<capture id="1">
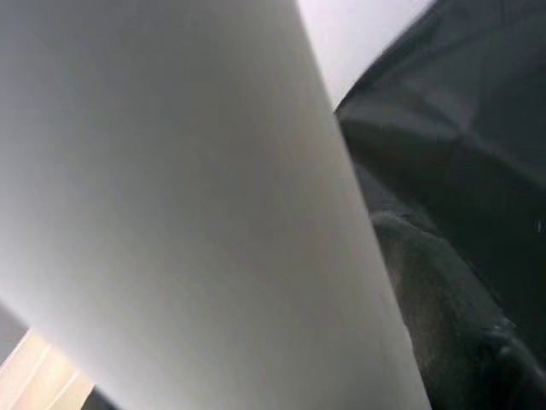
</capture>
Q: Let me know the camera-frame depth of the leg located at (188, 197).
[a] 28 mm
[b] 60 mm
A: [b]
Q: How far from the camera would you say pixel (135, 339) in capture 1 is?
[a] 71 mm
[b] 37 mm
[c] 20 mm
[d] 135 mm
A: [a]
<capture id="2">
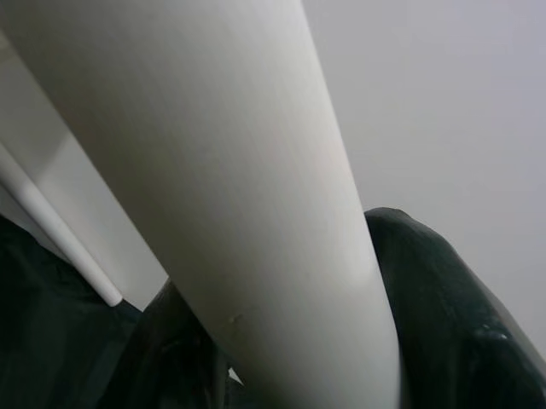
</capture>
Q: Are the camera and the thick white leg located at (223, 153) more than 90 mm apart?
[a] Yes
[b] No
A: [b]
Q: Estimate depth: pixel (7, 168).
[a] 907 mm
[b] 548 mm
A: [b]
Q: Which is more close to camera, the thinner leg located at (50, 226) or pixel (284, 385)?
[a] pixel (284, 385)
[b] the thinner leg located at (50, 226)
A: [a]
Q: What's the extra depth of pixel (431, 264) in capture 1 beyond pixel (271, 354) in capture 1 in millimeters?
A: 22 mm
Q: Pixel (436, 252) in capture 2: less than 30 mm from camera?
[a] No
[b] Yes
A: [a]
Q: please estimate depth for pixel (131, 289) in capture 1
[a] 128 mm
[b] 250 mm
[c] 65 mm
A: [c]
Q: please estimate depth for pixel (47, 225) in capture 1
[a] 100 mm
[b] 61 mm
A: [b]
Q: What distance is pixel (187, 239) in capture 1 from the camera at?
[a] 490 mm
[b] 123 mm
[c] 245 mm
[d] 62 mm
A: [d]
